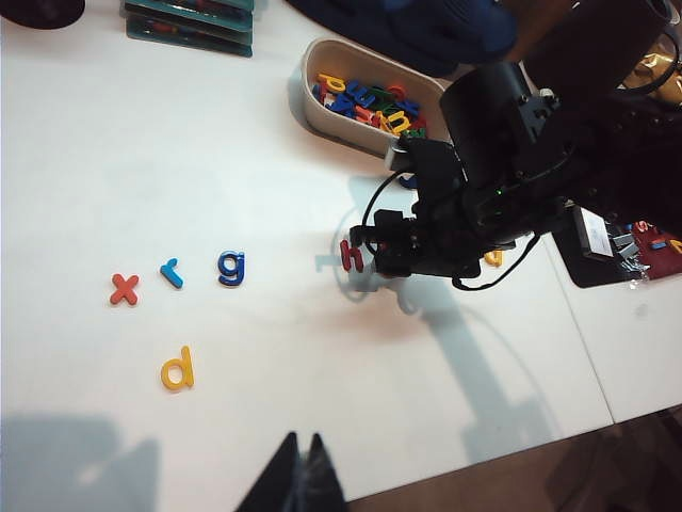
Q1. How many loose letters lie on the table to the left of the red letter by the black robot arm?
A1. There are four loose letters there.

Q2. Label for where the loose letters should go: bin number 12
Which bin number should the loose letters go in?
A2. Bin number 12

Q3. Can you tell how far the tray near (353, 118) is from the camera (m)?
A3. 0.558

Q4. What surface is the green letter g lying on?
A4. The g is blue, on a white table.

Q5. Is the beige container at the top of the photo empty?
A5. No, it holds colourful letters.

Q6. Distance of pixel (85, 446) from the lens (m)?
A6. 0.339

